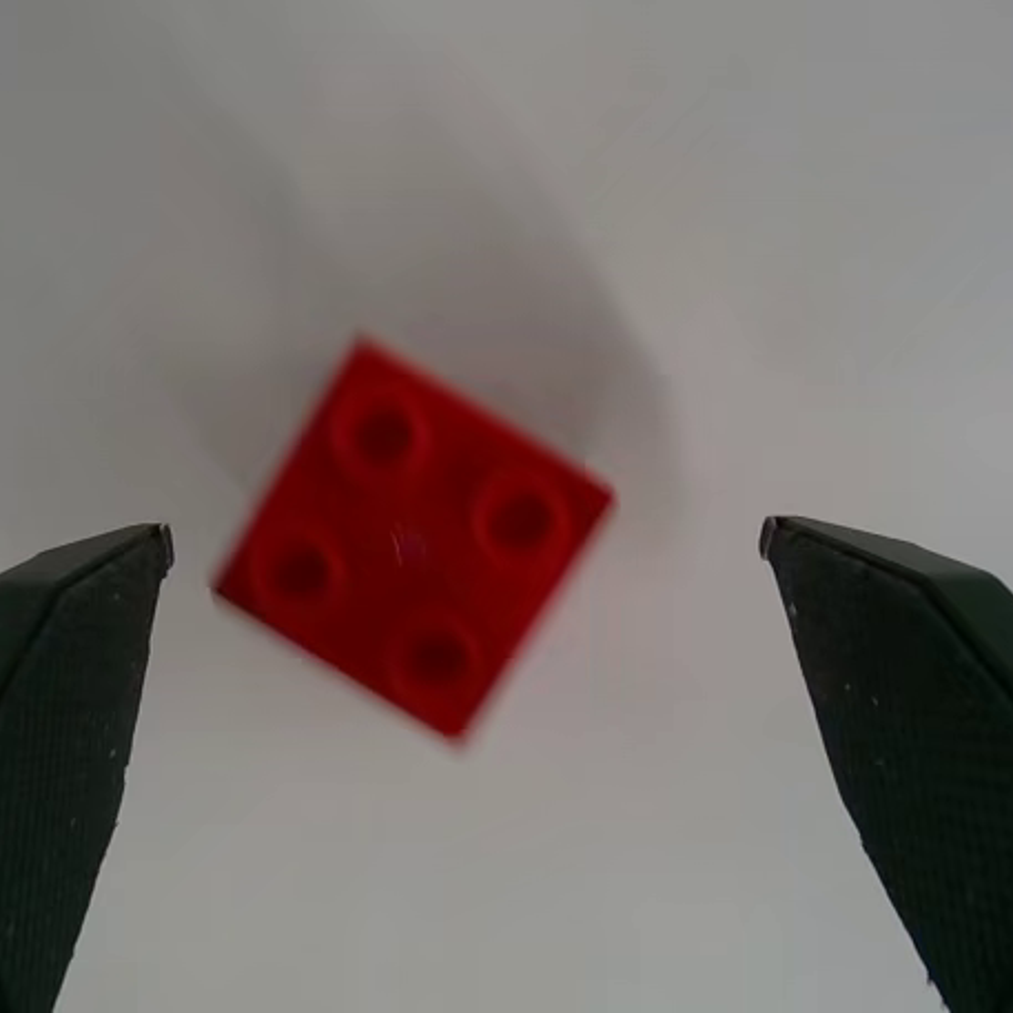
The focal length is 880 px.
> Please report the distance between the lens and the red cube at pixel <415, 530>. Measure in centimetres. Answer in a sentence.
From where the picture was taken, the red cube at pixel <415, 530> is about 10.3cm away.
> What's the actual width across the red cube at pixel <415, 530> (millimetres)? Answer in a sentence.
The estimated width of the red cube at pixel <415, 530> is 35mm.
